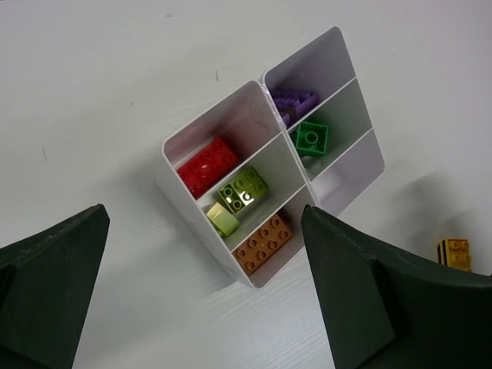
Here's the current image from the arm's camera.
The yellow lego @ (453, 251) lies ahead of the gripper tips, along the gripper axis, by 0.11 m.
The left/right displacement of the yellow lego @ (453, 251) relative to the tool tip is 0.30 m to the right.
The gap between the jaw tips and the orange-brown lego @ (255, 251) is about 0.21 m.
